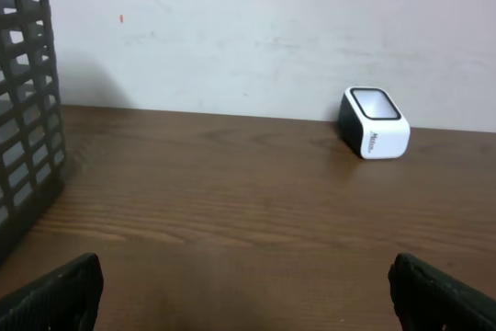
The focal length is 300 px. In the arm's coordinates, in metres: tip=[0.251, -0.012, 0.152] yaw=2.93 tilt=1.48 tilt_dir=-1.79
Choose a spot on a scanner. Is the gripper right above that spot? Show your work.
Scanner: pixel (373, 123)
Spot straight below the gripper: below the picture
Error right in the picture ~ 0.216 m
Error up in the picture ~ 0.377 m
Picture right, in the arm's axes = (cos(yaw), sin(yaw)) = (cos(2.93), sin(2.93)) = (-0.978, 0.210)
Picture up, in the arm's axes = (-sin(yaw), cos(yaw)) = (-0.210, -0.978)
Move = error right * picture right + error up * picture up = 0.216 * (-0.978, 0.210) + 0.377 * (-0.210, -0.978) = (-0.290, -0.323) m
Target = tip + move = (0.251, -0.012) + (-0.290, -0.323) = (-0.039, -0.335) m
Length of the move = sqrt((-0.290)**2 + (-0.323)**2) = 0.434 m
Lined up (within 0.02 m)? 0.434 >= 0.02, so no
